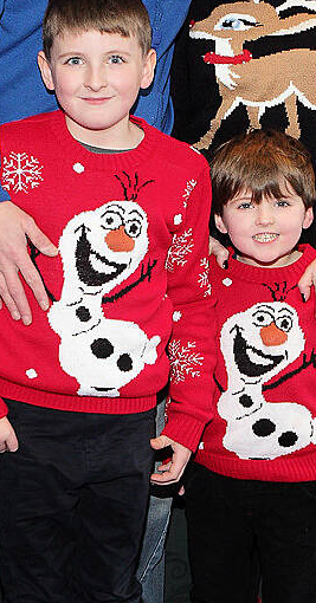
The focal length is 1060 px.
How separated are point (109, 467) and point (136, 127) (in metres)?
0.49

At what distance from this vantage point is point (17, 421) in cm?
151

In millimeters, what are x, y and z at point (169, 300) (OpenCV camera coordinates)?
(18, -1, 1576)

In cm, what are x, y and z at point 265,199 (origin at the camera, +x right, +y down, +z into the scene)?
(16, -15, 159)

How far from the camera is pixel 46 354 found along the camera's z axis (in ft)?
4.86

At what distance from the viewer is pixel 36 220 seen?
1.48m

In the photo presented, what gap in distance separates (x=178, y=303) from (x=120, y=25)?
0.44 metres

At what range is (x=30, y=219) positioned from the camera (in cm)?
146

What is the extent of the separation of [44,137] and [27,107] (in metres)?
0.13

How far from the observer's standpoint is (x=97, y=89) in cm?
142

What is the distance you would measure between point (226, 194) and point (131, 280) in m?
0.23

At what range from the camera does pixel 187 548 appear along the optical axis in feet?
6.36

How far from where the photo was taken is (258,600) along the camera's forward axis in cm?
191

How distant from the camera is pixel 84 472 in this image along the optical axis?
151 centimetres

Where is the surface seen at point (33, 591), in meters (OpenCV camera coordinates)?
(-0.18, 0.42, 1.54)

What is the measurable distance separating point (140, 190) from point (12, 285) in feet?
0.74

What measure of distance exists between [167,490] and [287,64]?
2.32 feet

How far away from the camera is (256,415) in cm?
164
